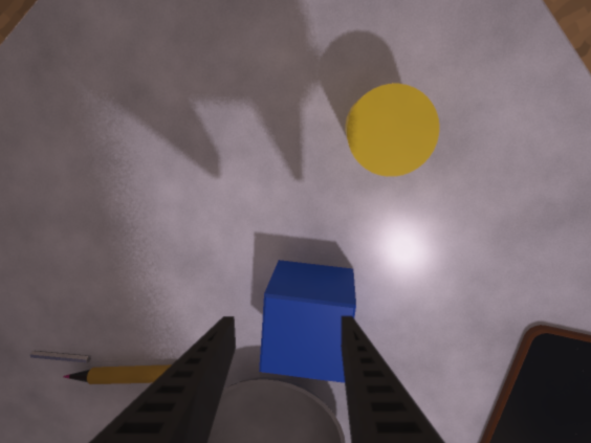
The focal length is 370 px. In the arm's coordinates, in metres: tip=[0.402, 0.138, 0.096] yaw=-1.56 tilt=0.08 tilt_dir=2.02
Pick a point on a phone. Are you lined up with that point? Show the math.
Phone: at (560, 397)
Where the gripper would land: (310, 239)
Offset right in the picture ≈ 0.172 m
Offset up in the picture ≈ -0.107 m
Picture right, in the arm's axes = (cos(yaw), sin(yaw)) = (cos(-1.56), sin(-1.56)) = (0.011, -1.000)
Picture up, in the arm's axes = (-sin(yaw), cos(yaw)) = (1.000, 0.011)
Move = offset right × picture right + offset up × picture up = 0.172 × (0.011, -1.000) + (-0.107) × (1.000, 0.011) = (-0.105, -0.173) m
Target = tip + move = (0.402, 0.138) + (-0.105, -0.173) = (0.297, -0.035) m
Distance to move = √((-0.105)² + (-0.173)²) = 0.202 m
Lined up (within 0.02 m)? 0.202 ≥ 0.02, so no
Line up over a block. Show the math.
Block: at (306, 319)
Where the gripper would land: (310, 239)
Offset right in the picture ≈ 0.002 m
Offset up in the picture ≈ -0.029 m
Picture right, in the arm's axes = (cos(yaw), sin(yaw)) = (cos(-1.56), sin(-1.56)) = (0.011, -1.000)
Picture up, in the arm's axes = (-sin(yaw), cos(yaw)) = (1.000, 0.011)
Move = offset right × picture right + offset up × picture up = 0.002 × (0.011, -1.000) + (-0.029) × (1.000, 0.011) = (-0.029, -0.002) m
Target = tip + move = (0.402, 0.138) + (-0.029, -0.002) = (0.373, 0.136) m
Distance to move = √((-0.029)² + (-0.002)²) = 0.029 m
Lined up to begin with (within 0.02 m)? 0.029 ≥ 0.02, so no
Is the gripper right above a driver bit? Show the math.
Driver bit: at (60, 356)
Where the gripper would land: (310, 239)
Offset right in the picture ≈ -0.190 m
Offset up in the picture ≈ -0.097 m
Picture right, in the arm's axes = (cos(yaw), sin(yaw)) = (cos(-1.56), sin(-1.56)) = (0.011, -1.000)
Picture up, in the arm's axes = (-sin(yaw), cos(yaw)) = (1.000, 0.011)
Move = offset right × picture right + offset up × picture up = -0.190 × (0.011, -1.000) + (-0.097) × (1.000, 0.011) = (-0.099, 0.189) m
Target = tip + move = (0.402, 0.138) + (-0.099, 0.189) = (0.303, 0.327) m
Distance to move = √((-0.099)² + 0.189²) = 0.213 m
Lined up (within 0.02 m)? 0.213 ≥ 0.02, so no
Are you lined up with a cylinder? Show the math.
Cylinder: at (392, 130)
Where the gripper would land: (310, 239)
Offset right in the picture ≈ 0.042 m
Offset up in the picture ≈ 0.074 m
Picture right, in the arm's axes = (cos(yaw), sin(yaw)) = (cos(-1.56), sin(-1.56)) = (0.011, -1.000)
Picture up, in the arm's axes = (-sin(yaw), cos(yaw)) = (1.000, 0.011)
Move = offset right × picture right + offset up × picture up = 0.042 × (0.011, -1.000) + 0.074 × (1.000, 0.011) = (0.074, -0.041) m
Target = tip + move = (0.402, 0.138) + (0.074, -0.041) = (0.476, 0.097) m
Distance to move = √(0.074² + (-0.041)²) = 0.085 m
Lined up (within 0.02 m)? 0.085 ≥ 0.02, so no
